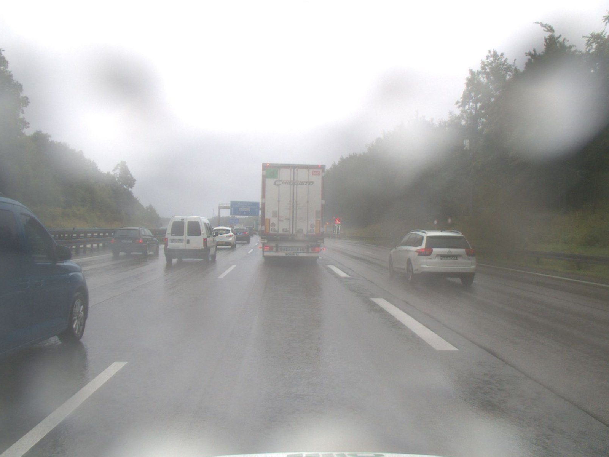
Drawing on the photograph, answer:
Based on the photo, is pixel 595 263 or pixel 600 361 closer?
pixel 600 361

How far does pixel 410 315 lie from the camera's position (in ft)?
36.0

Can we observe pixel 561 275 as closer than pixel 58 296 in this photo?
No

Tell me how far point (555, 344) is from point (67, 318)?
632 cm

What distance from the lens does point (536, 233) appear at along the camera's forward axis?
117 feet

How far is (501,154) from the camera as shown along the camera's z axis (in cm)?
4846

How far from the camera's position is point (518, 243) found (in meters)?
35.9

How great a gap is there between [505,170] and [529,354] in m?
44.3

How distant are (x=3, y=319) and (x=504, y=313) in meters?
8.51

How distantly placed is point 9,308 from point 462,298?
12195 mm

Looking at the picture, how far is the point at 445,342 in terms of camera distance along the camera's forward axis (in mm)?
8441

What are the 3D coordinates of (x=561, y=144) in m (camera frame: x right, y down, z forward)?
(16.23, -5.04, 38.78)

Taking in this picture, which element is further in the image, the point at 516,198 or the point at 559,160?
the point at 516,198

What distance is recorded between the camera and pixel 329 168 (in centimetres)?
2488

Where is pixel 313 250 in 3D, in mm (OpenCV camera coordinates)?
(367, 848, 25096)

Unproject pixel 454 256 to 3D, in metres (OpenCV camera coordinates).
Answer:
(3.87, 0.69, 15.88)

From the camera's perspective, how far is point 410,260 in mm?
17635

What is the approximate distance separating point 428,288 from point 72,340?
10.3m

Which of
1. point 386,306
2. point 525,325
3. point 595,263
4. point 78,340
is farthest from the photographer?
point 595,263

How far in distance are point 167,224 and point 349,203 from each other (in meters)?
7.37

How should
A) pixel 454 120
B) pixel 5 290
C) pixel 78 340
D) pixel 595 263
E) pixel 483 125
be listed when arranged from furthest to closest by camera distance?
pixel 454 120
pixel 483 125
pixel 595 263
pixel 78 340
pixel 5 290

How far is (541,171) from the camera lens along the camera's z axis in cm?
4477

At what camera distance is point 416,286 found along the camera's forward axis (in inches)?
634
